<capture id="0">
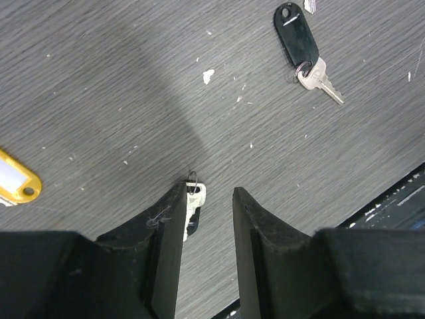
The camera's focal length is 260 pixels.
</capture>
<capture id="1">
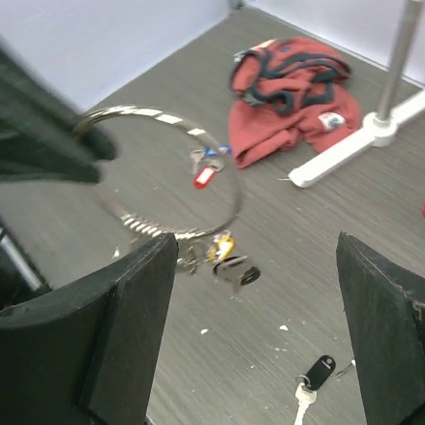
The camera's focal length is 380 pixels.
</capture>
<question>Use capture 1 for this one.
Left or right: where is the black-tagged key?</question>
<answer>Right</answer>
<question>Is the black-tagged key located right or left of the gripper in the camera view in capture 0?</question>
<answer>Right</answer>
